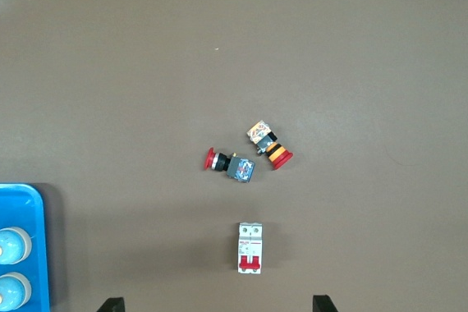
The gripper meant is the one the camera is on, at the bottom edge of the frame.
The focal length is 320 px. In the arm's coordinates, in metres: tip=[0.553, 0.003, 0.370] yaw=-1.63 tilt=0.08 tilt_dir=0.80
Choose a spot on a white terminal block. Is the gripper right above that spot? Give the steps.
White terminal block: pixel (250, 237)
Spot straight below the gripper: (245, 207)
Offset right in the picture ≈ 0.008 m
Offset up in the picture ≈ -0.040 m
Picture right, in the arm's axes = (cos(yaw), sin(yaw)) = (cos(-1.63), sin(-1.63)) = (-0.059, -0.998)
Picture up, in the arm's axes = (-sin(yaw), cos(yaw)) = (0.998, -0.059)
Move = offset right * picture right + offset up * picture up = 0.008 * (-0.059, -0.998) + (-0.040) * (0.998, -0.059) = (-0.040, -0.006) m
Goal = tip + move = (0.553, 0.003) + (-0.040, -0.006) = (0.513, -0.003) m
Distance to move = sqrt((-0.040)^2 + (-0.006)^2) = 0.040 m
Lined up (within 0.02 m)? 0.040 >= 0.02, so no
